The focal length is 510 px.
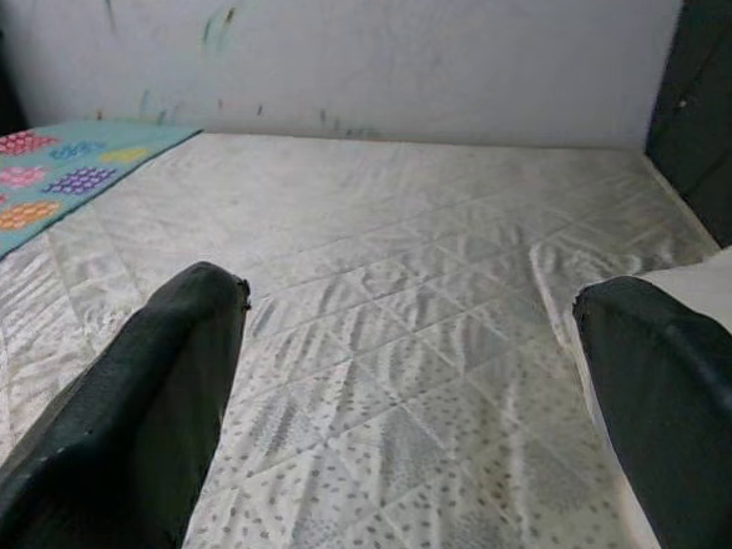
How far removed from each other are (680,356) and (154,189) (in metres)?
1.17

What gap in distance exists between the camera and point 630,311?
84mm

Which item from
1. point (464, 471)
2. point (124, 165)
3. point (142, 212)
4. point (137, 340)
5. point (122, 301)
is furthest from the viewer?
point (124, 165)

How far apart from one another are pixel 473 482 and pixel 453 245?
0.46 m

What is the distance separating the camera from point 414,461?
1.711 ft

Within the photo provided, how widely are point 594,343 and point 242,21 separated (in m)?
1.40

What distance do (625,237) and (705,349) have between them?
35.92 inches

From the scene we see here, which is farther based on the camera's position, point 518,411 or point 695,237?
point 695,237

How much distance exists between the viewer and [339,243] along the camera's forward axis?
2.927 feet

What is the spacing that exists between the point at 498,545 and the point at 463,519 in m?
0.04

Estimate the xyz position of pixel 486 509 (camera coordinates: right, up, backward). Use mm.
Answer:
(114, -220, -477)

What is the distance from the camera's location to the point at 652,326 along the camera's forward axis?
7.7 centimetres

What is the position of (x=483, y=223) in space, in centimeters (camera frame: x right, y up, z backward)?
(21.8, 9.4, -94.1)

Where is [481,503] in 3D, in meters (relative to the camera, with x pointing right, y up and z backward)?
(0.110, -0.217, -0.482)

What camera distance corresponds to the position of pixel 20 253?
90.0 cm

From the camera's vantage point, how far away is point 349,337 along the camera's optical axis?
2.244 feet

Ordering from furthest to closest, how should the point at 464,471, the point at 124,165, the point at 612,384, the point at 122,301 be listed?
the point at 124,165 → the point at 122,301 → the point at 464,471 → the point at 612,384

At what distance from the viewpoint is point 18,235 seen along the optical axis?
955 mm

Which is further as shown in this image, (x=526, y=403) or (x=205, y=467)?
(x=526, y=403)

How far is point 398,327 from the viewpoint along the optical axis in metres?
0.70

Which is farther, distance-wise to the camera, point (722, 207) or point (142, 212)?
point (142, 212)

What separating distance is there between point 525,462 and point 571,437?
65 mm

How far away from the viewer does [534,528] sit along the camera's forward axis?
1.517 feet
